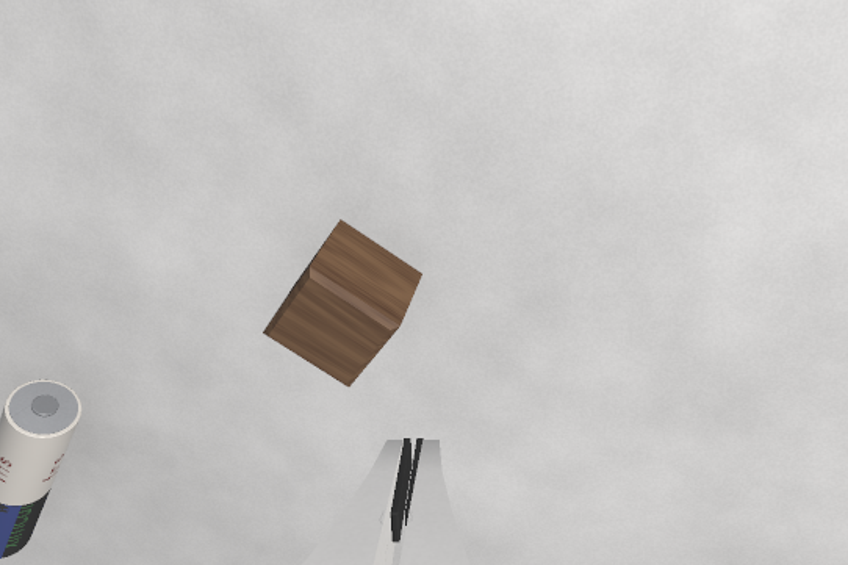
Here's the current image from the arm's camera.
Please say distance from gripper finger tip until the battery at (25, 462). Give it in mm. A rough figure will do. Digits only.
165
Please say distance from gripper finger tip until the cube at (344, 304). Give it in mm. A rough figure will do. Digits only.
54
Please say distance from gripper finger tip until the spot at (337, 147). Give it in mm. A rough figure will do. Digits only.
83
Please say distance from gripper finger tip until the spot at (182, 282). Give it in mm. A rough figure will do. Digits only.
113
